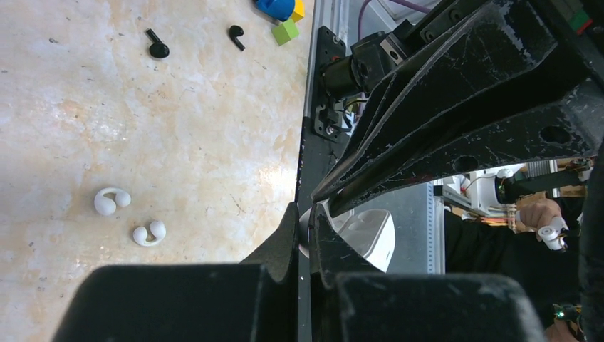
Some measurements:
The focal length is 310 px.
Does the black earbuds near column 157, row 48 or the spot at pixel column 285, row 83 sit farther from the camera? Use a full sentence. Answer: When the black earbuds near column 157, row 48 and the spot at pixel column 285, row 83 are compared by camera distance, the farther is the spot at pixel column 285, row 83.
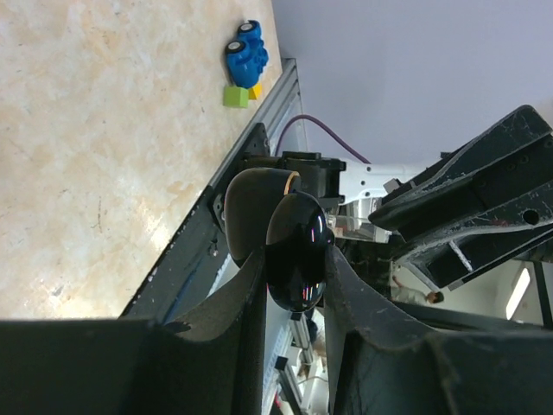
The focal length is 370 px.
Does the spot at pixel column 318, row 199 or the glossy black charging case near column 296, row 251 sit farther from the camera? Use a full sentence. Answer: When the spot at pixel column 318, row 199 and the glossy black charging case near column 296, row 251 are compared by camera distance, the farther is the spot at pixel column 318, row 199.
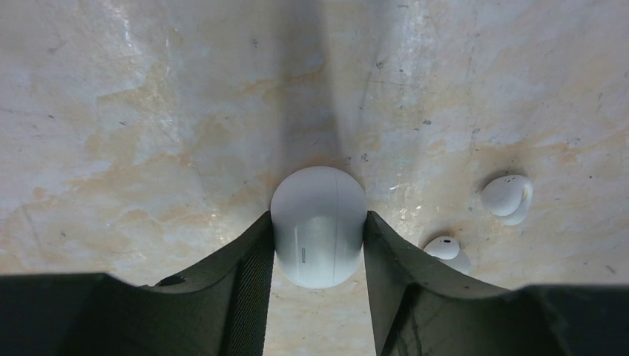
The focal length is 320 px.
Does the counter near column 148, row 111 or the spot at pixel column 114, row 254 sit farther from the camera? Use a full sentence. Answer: When the counter near column 148, row 111 and the spot at pixel column 114, row 254 are compared by camera distance, the farther is the spot at pixel column 114, row 254.
